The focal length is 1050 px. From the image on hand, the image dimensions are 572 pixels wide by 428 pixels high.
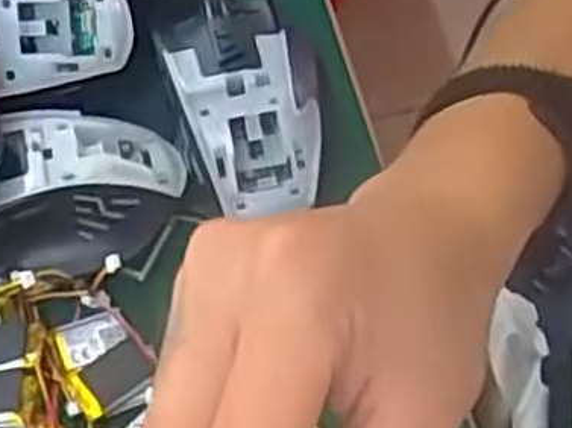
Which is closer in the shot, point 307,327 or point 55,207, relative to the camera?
point 307,327

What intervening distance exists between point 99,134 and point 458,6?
49.67 inches

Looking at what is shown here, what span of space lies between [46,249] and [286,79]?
0.391 feet

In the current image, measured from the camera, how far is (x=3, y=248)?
1.307 feet

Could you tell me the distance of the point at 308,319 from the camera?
22.1 centimetres

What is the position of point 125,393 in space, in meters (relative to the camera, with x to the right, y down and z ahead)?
(-0.059, 0.065, 0.383)

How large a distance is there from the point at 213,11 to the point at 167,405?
0.843 ft

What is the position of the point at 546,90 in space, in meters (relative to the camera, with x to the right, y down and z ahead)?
(0.087, -0.041, 0.350)

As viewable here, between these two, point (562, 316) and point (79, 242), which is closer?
point (562, 316)

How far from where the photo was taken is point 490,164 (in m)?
0.31

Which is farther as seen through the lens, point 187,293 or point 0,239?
point 0,239

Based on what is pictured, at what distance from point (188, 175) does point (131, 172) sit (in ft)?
0.11

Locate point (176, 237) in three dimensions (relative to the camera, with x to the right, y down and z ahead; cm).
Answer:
(-4.5, 1.0, 42.9)

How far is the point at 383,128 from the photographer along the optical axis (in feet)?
4.60

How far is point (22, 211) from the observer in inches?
15.10

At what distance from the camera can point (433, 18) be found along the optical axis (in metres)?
1.59

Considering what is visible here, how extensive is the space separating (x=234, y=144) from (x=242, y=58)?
37 millimetres

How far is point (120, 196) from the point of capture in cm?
39.8

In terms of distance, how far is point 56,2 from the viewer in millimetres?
425

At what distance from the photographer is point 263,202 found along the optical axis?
429 mm

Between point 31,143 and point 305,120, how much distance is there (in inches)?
4.35

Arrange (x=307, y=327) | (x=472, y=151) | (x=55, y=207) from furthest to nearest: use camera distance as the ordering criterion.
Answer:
(x=55, y=207) > (x=472, y=151) > (x=307, y=327)

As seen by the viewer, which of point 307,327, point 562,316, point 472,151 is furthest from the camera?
point 562,316
